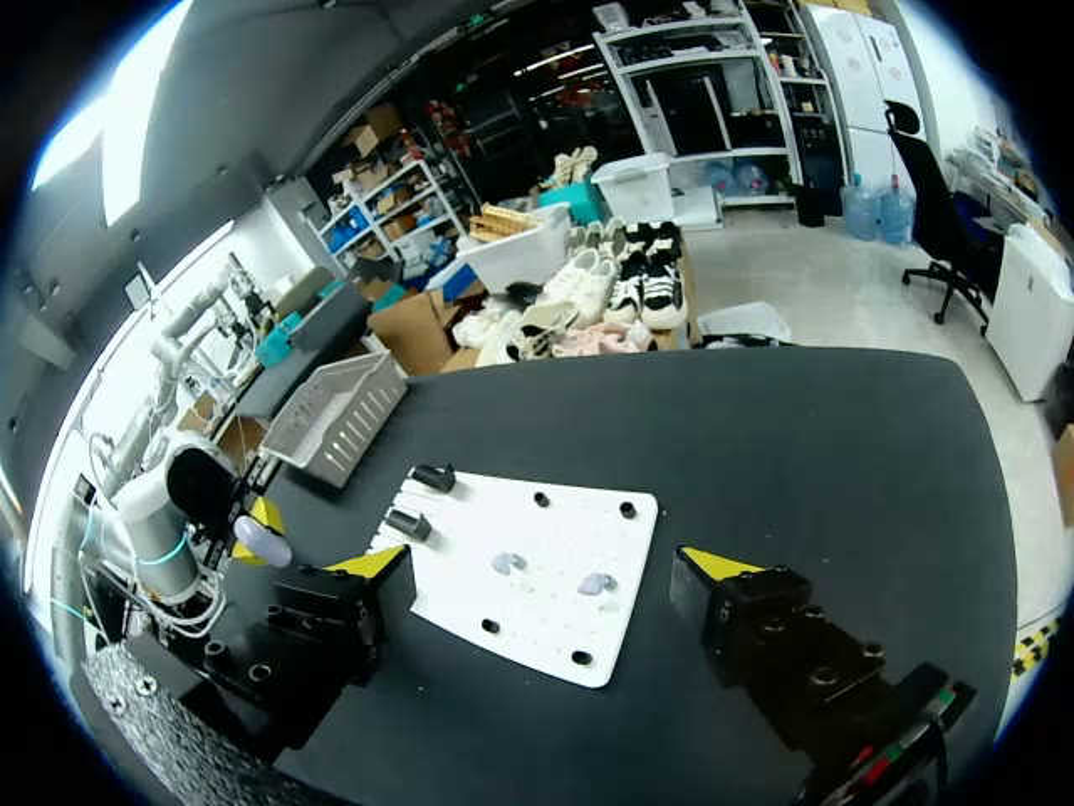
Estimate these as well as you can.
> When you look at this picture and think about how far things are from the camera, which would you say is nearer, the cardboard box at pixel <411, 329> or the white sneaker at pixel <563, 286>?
the white sneaker
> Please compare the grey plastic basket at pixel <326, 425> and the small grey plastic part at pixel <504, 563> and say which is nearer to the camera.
the small grey plastic part
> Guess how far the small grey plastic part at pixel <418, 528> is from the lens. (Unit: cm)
31.8 centimetres
